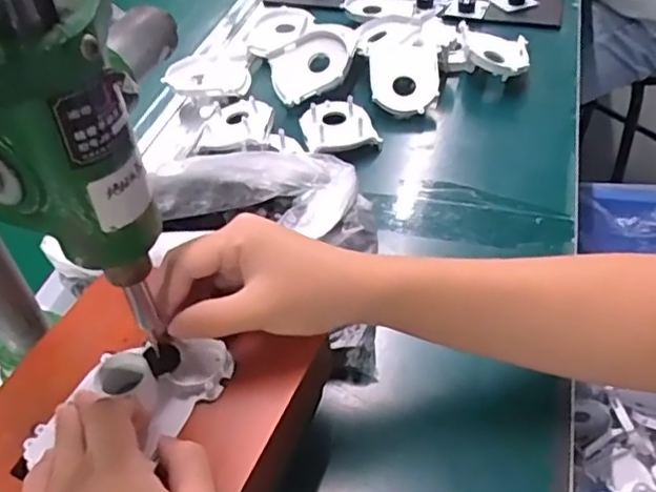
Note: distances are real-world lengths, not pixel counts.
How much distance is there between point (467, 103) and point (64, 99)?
486 mm

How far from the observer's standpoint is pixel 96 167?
0.24 meters

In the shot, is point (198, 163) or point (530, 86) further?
point (530, 86)

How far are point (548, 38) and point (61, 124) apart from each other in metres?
0.63

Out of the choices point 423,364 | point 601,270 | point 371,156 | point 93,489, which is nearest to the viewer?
point 93,489

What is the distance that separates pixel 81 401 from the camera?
1.080 ft

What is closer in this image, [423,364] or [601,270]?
[601,270]

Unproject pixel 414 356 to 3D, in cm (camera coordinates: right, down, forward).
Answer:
(5.9, 7.5, 43.3)

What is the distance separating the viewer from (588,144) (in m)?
1.66

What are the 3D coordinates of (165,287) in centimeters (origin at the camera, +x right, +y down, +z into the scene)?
(-8.4, 2.1, 33.1)

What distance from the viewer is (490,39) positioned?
661mm

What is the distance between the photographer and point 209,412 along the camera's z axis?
1.089 feet

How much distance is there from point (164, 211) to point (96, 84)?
274 mm

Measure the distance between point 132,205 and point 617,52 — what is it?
106.0cm

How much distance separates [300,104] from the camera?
633 millimetres

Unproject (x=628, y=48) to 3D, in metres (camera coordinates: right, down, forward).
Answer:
(0.509, -0.334, 1.087)

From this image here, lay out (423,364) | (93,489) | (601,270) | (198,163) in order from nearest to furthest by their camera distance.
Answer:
(93,489) < (601,270) < (423,364) < (198,163)

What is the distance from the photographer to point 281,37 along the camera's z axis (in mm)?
705

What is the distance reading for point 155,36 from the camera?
0.30m

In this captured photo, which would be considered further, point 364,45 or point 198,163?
point 364,45

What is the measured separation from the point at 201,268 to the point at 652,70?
1062 millimetres

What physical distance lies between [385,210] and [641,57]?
80.2 centimetres

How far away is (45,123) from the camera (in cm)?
22.1
